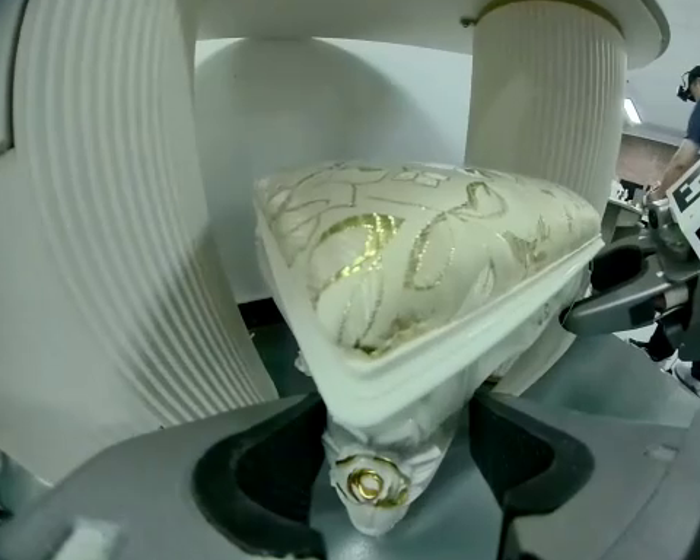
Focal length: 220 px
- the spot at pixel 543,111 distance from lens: 7 inches.
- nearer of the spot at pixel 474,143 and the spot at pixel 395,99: The spot at pixel 474,143.
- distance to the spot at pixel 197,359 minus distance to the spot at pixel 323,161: -13 inches.
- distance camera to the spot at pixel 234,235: 21 inches.
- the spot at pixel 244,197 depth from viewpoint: 20 inches.
